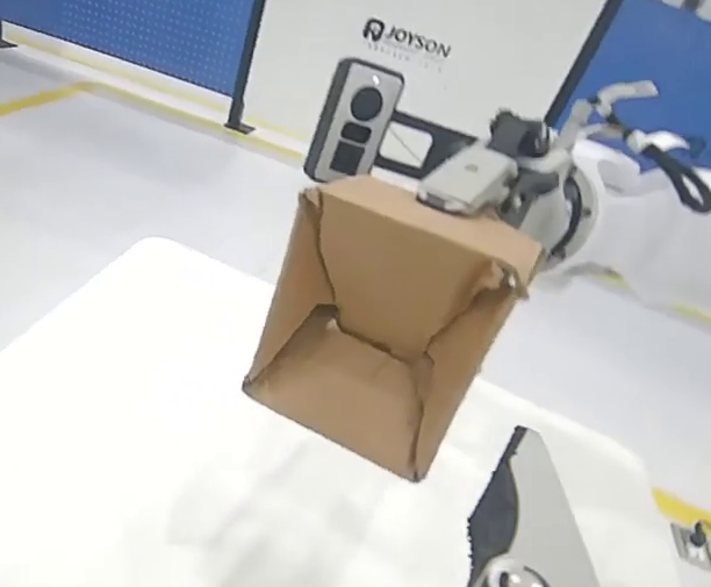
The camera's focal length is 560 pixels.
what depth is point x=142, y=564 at ~11.6 inches.
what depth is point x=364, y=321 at ~8.5 inches.
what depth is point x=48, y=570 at ~10.4 inches.
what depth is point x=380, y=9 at ~105.9 inches.
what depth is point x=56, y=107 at ~98.0 inches.
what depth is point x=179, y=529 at ~12.9 inches.
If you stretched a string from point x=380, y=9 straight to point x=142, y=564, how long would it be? ~108.7 inches.
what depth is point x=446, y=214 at ~8.6 inches.
